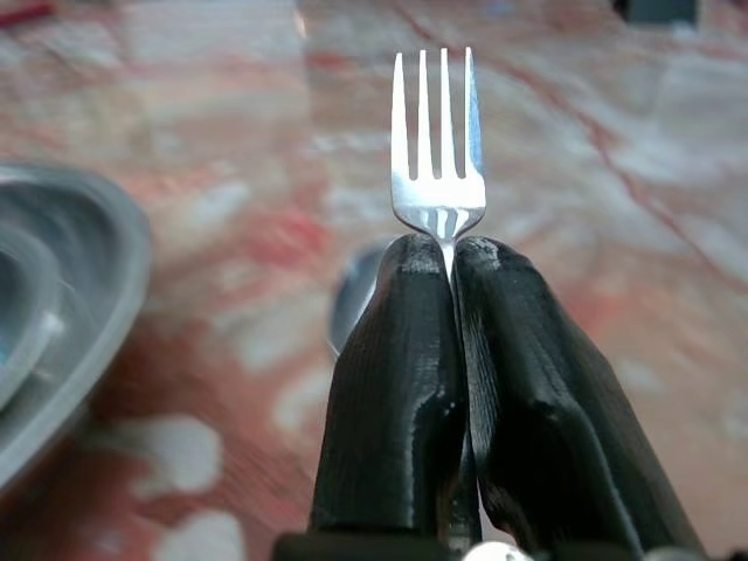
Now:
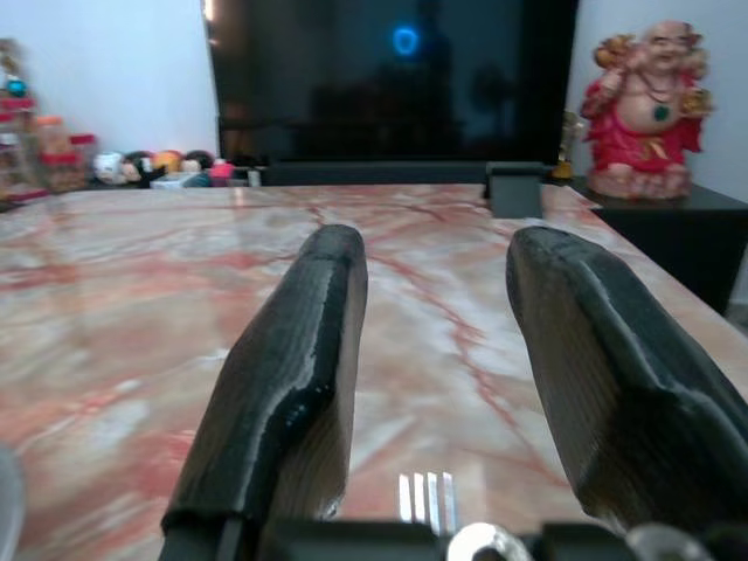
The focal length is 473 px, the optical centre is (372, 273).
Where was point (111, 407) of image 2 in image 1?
[211, 186]
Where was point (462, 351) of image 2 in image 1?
[603, 154]
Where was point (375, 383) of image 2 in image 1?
[499, 175]
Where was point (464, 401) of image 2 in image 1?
[612, 202]
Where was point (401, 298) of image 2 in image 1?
[522, 103]
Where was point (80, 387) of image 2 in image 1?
[176, 167]
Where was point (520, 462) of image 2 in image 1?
[690, 265]
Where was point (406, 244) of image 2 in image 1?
[520, 51]
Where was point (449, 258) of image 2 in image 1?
[575, 65]
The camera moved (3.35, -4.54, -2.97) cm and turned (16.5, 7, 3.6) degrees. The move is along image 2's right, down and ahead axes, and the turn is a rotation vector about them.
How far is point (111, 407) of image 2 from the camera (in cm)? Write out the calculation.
In image 1: (211, 186)
Lens distortion: small
With the camera's turn undone = (211, 186) rotated by (-16.5, -7, -3.6) degrees = (144, 335)
Shift in y = 335 - 407 = -72 px
Pixels from centre = 335 - 273 = 62 px
Depth = (focal length * move down - pixels from centre * move ahead) / shift = (473 * (-4.54) - 62 * (-2.97)) / (-72) = (-2147.42 - (-184.14)) / (-72) = -1963.28 / (-72) = 27.3 cm
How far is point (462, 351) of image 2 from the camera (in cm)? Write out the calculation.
In image 1: (603, 154)
Lens distortion: small
With the camera's turn undone = (603, 154) rotated by (-16.5, -7, -3.6) degrees = (526, 284)
Shift in y = 284 - 351 = -67 px
Pixels from centre = 284 - 273 = 11 px
Depth = (focal length * move down - pixels from centre * move ahead) / shift = (473 * (-4.54) - 11 * (-2.97)) / (-67) = (-2147.42 - (-32.67)) / (-67) = -2114.75 / (-67) = 31.6 cm
